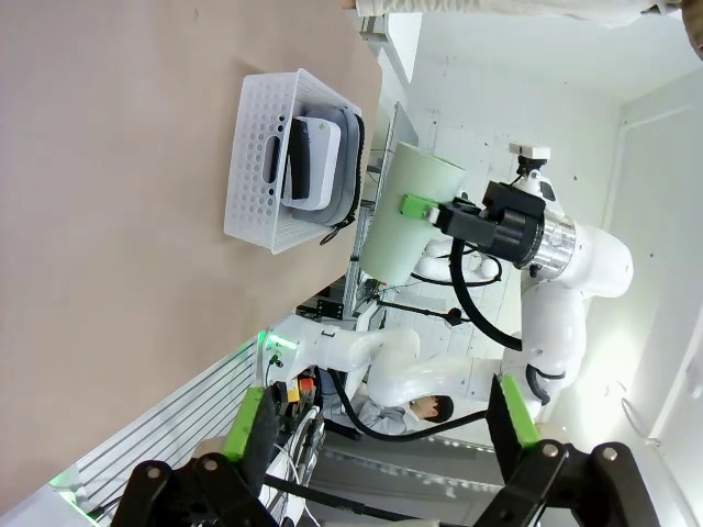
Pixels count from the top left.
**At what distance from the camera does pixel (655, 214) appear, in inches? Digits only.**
87.0

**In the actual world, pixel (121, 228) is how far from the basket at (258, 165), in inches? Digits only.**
7.1

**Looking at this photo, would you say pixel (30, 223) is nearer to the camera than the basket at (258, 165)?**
yes

